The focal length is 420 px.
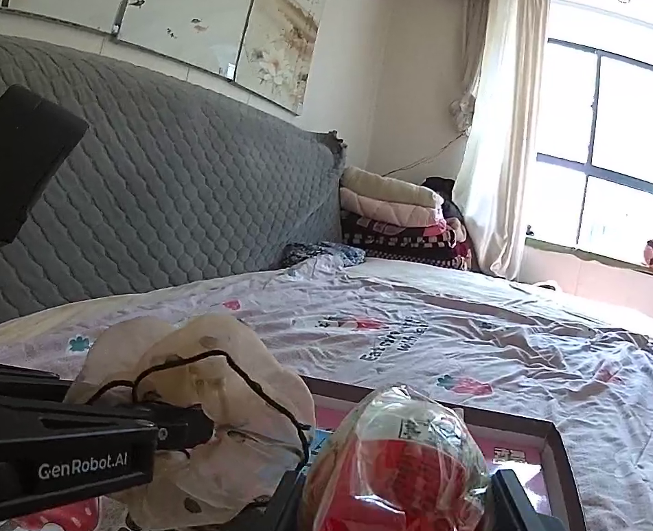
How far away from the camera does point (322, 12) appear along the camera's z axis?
2.069m

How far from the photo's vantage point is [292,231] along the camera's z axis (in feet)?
5.315

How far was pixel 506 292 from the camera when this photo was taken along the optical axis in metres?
1.420

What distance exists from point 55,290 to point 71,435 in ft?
2.597

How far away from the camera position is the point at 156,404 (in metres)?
0.148

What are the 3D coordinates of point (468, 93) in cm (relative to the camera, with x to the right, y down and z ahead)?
(92.0, -126.2, 270.1)

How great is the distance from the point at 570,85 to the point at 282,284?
3.443 metres

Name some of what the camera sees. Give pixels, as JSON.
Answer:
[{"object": "clear-wrapped red snack bag", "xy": [396, 501]}]

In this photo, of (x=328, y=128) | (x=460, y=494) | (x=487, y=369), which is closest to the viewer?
(x=460, y=494)

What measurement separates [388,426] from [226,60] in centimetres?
166.6

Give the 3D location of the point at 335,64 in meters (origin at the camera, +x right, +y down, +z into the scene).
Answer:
(0.003, -1.213, 2.334)

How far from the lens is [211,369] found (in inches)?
6.13

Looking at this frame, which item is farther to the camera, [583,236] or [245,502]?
[583,236]

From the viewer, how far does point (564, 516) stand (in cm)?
22.1

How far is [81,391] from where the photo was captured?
149mm

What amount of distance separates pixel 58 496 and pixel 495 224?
2.811m

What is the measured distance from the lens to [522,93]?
8.415 feet

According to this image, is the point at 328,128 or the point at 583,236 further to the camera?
the point at 583,236
